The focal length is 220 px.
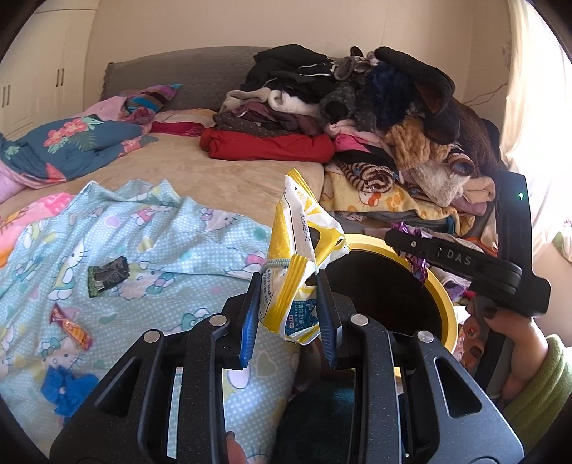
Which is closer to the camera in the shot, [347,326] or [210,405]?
[210,405]

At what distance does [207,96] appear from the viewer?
1.25 meters

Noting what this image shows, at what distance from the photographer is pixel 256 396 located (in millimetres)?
180

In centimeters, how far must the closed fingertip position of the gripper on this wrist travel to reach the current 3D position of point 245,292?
17.5

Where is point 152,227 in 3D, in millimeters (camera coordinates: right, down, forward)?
(-243, 1, 351)

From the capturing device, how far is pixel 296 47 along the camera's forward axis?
0.89 meters

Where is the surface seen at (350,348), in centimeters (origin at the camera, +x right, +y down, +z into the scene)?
(2.3, 4.3, 6.7)

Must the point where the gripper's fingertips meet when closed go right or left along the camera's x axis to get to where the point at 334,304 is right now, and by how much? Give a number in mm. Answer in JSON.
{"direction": "right", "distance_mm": 21}

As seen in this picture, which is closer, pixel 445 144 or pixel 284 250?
pixel 284 250

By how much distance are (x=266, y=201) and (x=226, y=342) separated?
0.47 m

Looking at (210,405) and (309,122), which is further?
(309,122)

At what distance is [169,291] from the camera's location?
265 millimetres

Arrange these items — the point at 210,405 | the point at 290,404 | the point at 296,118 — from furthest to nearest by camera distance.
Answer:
the point at 296,118
the point at 290,404
the point at 210,405

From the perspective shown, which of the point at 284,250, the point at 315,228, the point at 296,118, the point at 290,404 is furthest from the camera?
the point at 296,118

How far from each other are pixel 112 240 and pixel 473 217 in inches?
50.07

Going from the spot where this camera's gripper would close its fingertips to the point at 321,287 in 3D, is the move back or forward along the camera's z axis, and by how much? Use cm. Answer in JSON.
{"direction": "back", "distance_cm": 2.8}

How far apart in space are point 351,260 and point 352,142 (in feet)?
2.08

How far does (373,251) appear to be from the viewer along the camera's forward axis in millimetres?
388

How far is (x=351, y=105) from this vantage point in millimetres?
762

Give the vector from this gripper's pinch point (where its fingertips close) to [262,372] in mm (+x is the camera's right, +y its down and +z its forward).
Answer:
(-25, 127, 76)

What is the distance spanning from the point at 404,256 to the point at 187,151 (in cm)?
87.3

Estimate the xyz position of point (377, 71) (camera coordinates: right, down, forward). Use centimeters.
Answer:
(38.1, -64.4, 68.4)

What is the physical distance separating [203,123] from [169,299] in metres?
1.15

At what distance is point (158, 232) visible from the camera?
0.34 meters

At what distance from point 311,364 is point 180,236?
0.28 m

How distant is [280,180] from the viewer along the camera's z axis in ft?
2.12

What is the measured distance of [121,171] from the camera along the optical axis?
1.935 ft
